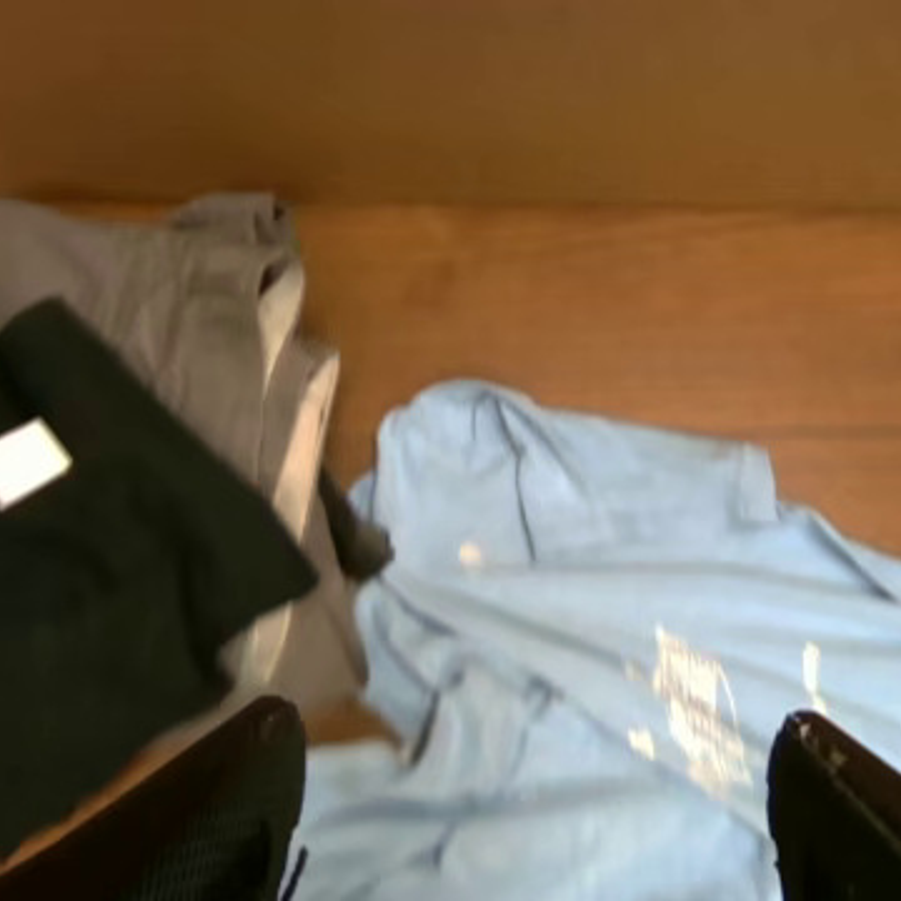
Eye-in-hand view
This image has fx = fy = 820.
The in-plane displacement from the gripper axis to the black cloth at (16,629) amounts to 0.238 m left and 0.159 m down.
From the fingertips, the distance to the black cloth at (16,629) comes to 0.361 m.
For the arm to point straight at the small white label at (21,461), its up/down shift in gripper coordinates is 0.096 m down.
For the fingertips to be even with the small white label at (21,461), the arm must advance 0.262 m.
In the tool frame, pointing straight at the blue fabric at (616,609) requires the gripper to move down.
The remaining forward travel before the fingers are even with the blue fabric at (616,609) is 0.317 m.
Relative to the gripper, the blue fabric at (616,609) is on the right.
